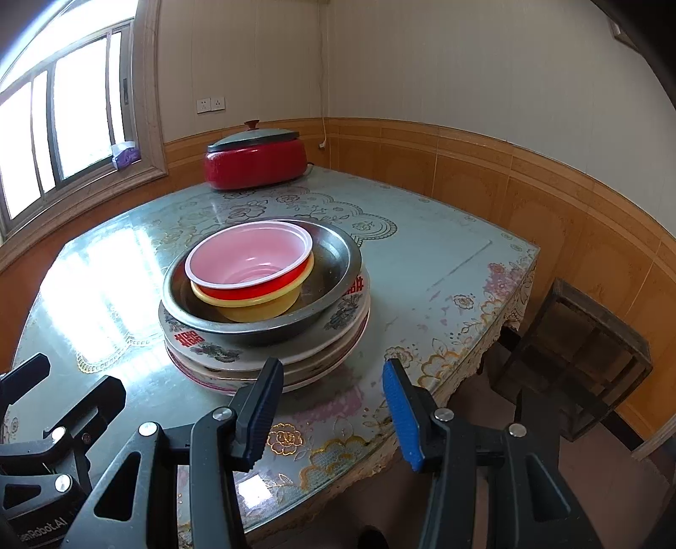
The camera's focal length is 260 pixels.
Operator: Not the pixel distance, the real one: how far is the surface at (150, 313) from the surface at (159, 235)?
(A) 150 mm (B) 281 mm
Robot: B
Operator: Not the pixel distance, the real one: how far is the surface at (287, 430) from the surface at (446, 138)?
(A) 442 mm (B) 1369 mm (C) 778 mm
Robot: B
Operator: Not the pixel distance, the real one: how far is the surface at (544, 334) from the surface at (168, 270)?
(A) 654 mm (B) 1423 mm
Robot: B
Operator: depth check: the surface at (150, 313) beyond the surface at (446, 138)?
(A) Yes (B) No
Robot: B
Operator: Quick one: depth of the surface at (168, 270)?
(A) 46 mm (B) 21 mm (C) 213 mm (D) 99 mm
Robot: C
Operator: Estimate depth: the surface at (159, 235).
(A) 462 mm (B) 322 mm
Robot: A
